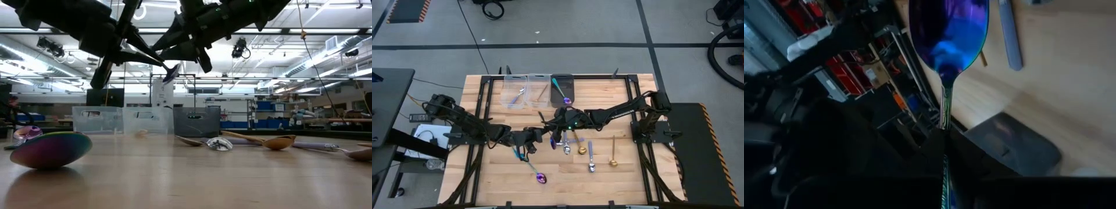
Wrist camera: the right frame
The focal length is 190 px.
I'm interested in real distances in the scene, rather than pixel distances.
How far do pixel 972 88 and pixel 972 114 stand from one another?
0.104m

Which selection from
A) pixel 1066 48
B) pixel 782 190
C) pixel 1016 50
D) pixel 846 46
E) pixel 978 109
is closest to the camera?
pixel 782 190

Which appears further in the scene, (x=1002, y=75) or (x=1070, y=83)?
(x=1002, y=75)

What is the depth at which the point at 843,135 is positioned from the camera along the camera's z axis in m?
0.119

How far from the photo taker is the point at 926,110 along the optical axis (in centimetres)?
340.6

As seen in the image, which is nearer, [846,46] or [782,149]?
[782,149]

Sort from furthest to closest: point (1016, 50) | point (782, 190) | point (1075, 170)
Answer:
point (1075, 170) > point (1016, 50) > point (782, 190)

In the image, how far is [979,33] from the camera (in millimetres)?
93

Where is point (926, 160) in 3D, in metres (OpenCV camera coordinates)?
(-0.002, 0.020, 0.067)

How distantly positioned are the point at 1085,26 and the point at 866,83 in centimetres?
308.8

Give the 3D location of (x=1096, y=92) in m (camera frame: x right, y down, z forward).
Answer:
(0.153, -0.013, 0.173)

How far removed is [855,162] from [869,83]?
10.100 feet

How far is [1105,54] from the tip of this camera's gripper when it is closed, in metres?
0.149

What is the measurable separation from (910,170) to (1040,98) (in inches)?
9.21

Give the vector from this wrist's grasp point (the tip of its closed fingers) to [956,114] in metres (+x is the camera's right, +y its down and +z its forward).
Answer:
(0.073, 0.008, 0.497)

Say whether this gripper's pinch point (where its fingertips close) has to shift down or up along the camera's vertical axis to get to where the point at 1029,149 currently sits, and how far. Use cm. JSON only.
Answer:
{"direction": "down", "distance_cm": 4.5}

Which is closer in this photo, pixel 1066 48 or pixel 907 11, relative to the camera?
pixel 1066 48

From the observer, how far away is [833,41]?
46.3 cm

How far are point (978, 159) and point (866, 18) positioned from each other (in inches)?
21.02

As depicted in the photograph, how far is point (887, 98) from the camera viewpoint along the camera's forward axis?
12.876 feet

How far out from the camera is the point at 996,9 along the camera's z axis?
22.0cm

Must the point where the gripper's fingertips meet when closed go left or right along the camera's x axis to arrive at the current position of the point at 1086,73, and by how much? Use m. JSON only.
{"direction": "right", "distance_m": 0.133}

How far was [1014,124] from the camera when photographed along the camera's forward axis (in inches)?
12.40

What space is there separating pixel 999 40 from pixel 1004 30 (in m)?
0.028

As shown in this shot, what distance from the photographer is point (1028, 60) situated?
22.2 cm

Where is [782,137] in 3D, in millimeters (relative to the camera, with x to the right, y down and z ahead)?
(-87, 18, 109)

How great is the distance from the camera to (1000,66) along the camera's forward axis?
0.273m
